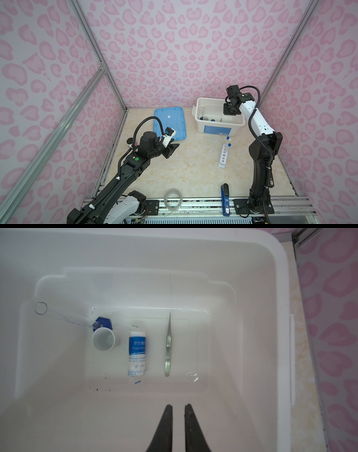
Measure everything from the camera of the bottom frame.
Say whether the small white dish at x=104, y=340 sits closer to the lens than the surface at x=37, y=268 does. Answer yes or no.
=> No.
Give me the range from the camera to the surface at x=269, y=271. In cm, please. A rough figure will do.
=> Approx. 13 cm.
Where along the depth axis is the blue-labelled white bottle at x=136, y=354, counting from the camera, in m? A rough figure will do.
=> Approx. 0.25 m.
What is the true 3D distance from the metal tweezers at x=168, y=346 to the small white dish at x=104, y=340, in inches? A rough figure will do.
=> Approx. 5 in.
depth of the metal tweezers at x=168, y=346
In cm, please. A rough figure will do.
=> Approx. 28 cm.
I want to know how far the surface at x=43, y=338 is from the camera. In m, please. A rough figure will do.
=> Approx. 0.19 m.
